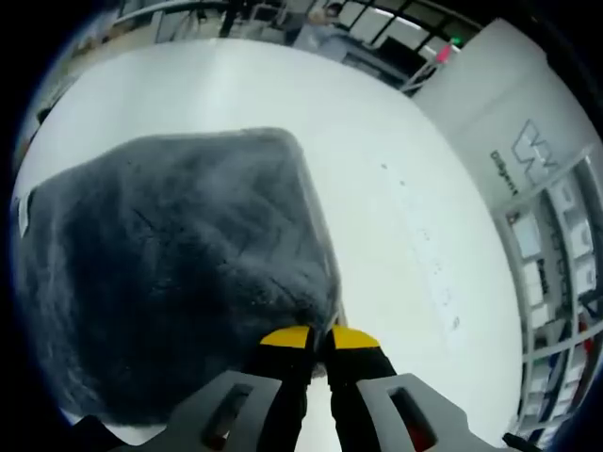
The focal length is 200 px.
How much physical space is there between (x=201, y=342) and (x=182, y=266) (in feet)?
0.150

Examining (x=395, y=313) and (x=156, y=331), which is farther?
(x=395, y=313)

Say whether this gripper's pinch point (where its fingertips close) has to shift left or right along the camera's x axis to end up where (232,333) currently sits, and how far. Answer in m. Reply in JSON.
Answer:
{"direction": "left", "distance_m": 0.057}

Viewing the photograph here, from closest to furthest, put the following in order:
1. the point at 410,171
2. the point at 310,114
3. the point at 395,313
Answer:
1. the point at 395,313
2. the point at 310,114
3. the point at 410,171

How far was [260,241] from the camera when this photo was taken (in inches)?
5.03

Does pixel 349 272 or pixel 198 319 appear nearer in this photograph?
pixel 198 319

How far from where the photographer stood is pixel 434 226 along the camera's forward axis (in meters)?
0.256

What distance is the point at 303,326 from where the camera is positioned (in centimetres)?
10.5

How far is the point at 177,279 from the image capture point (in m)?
0.096

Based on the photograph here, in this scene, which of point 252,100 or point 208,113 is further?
point 252,100

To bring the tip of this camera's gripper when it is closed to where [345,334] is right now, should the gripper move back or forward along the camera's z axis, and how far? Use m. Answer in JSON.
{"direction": "back", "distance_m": 0.034}

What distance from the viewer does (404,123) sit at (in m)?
0.423

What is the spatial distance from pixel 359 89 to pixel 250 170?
43.4 centimetres

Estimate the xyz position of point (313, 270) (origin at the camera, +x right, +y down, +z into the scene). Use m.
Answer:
(0.000, 0.024, 0.133)

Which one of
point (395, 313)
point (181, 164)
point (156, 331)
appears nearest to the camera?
point (156, 331)

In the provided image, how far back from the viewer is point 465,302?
0.741 ft

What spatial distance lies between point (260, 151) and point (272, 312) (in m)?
0.132

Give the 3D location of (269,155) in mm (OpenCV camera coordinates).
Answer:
(-38, -69, 163)

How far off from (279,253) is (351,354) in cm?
7.7

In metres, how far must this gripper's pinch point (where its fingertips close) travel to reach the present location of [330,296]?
0.015

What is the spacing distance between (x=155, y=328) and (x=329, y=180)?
0.624 feet

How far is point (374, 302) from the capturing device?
0.157m

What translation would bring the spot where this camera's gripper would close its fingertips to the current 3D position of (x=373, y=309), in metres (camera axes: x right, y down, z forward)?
(0.039, 0.007, 0.026)

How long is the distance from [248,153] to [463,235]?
37.6cm

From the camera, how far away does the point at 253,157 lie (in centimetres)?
15.5

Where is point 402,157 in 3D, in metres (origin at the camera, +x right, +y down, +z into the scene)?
(0.154, -0.133, 0.304)

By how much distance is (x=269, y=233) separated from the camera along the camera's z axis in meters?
0.133
